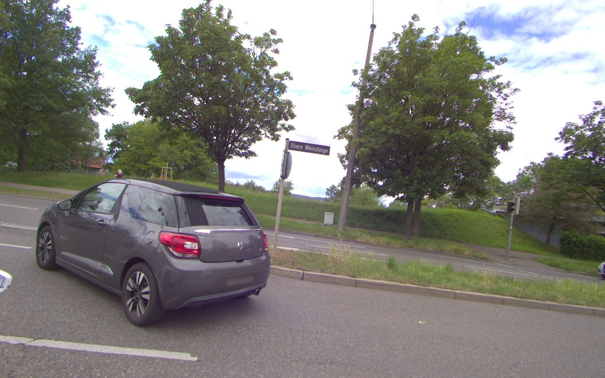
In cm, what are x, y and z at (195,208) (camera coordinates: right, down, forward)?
(-108, 10, 310)

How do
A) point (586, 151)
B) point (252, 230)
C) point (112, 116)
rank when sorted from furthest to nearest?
point (112, 116), point (586, 151), point (252, 230)

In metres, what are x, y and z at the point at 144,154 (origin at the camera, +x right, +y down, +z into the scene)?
(-25.49, -6.68, 49.81)

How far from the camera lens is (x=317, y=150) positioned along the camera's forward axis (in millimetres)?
6947

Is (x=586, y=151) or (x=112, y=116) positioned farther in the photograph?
(x=112, y=116)

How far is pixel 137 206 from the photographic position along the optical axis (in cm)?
342

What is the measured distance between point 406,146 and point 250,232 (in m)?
13.6

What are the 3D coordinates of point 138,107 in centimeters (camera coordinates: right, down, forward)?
(-787, -411, 1479)

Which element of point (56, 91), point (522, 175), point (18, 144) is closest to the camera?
point (18, 144)

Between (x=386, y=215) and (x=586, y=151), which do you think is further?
(x=386, y=215)

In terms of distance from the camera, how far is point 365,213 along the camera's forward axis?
78.8 feet

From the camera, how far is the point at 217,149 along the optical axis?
49.4ft

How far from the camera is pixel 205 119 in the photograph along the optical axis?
12.8 metres

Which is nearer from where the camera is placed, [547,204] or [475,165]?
[475,165]

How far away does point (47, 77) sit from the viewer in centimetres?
2070

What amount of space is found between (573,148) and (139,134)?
184 ft

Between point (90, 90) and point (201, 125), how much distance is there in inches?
646

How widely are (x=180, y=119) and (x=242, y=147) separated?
3.30m

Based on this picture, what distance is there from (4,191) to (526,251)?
1225 inches

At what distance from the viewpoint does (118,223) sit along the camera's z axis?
3537 millimetres

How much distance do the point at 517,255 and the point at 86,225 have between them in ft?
72.7

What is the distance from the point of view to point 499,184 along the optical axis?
6536 centimetres

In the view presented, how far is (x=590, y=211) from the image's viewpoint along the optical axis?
22726 millimetres
